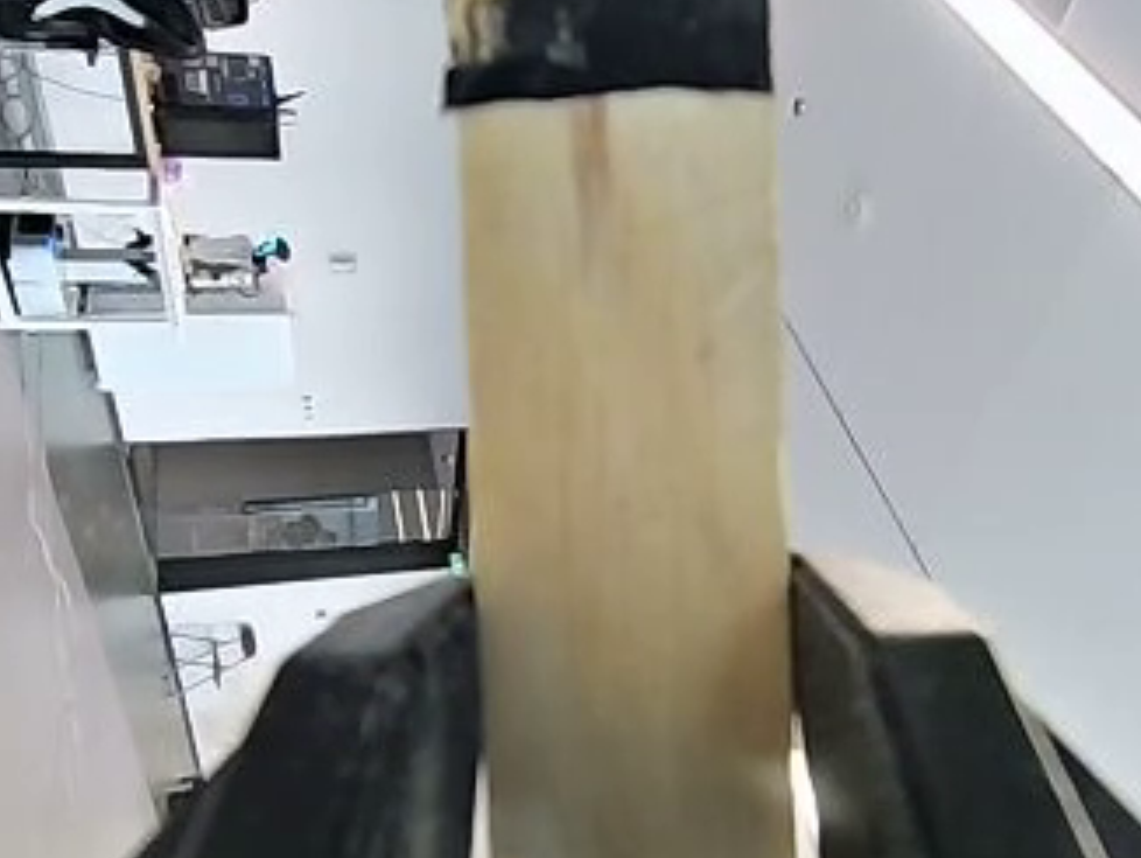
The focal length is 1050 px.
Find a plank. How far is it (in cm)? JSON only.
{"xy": [631, 548], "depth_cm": 8.8}
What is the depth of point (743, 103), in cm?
8.6
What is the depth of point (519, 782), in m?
0.091
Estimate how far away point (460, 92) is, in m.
0.087
